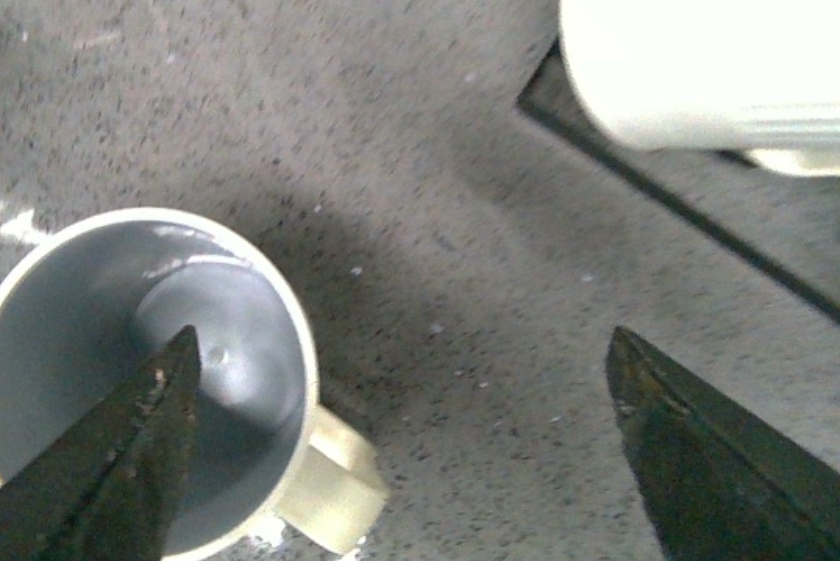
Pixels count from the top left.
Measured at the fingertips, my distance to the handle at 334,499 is 6.9 centimeters.
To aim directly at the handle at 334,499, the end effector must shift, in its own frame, down.
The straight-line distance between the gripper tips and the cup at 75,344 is 11.2 centimeters.
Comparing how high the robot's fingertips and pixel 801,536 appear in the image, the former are higher.
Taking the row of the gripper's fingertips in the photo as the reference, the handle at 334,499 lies below it.
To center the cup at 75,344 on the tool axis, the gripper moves 8.3 centimeters to the left and 5.2 centimeters down.
